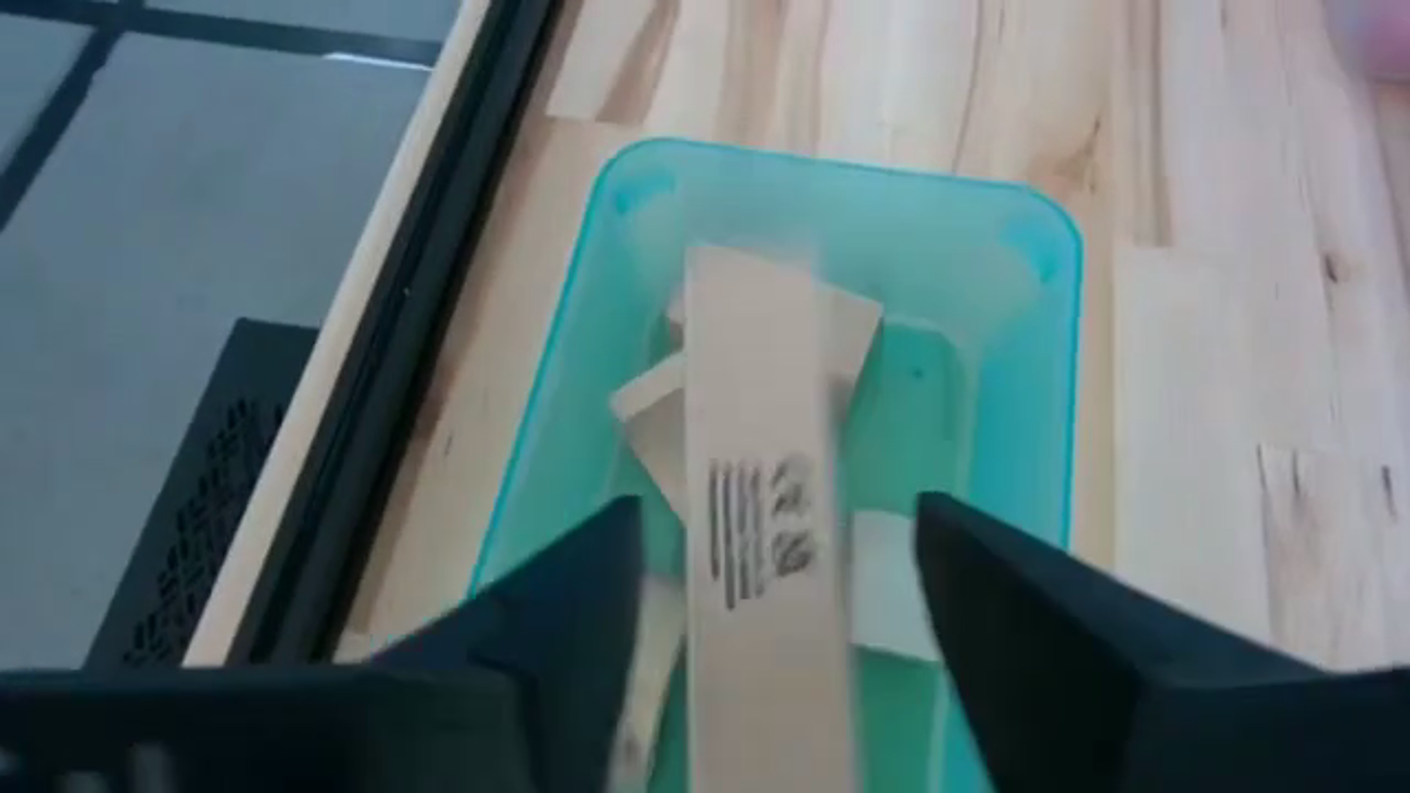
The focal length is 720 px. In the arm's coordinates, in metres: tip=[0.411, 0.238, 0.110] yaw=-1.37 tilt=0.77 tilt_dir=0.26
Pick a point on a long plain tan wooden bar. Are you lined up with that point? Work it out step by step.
Long plain tan wooden bar: at (761, 529)
Going straight down, the gripper lands at: (772, 606)
Error right in the image ≈ -0.002 m
Error up in the image ≈ 0.021 m
Image right, in the arm's axes = (cos(yaw), sin(yaw)) = (cos(-1.37), sin(-1.37)) = (0.199, -0.980)
Image up, in the arm's axes = (-sin(yaw), cos(yaw)) = (0.980, 0.199)
Move = error right * image right + error up * image up = -0.002 * (0.199, -0.980) + 0.021 * (0.980, 0.199) = (0.020, 0.006) m
Goal = tip + move = (0.411, 0.238) + (0.020, 0.006) = (0.431, 0.244) m
Distance to move = sqrt(0.020^2 + 0.006^2) = 0.021 m
Lined up (within 0.02 m)? 0.021 >= 0.02, so no
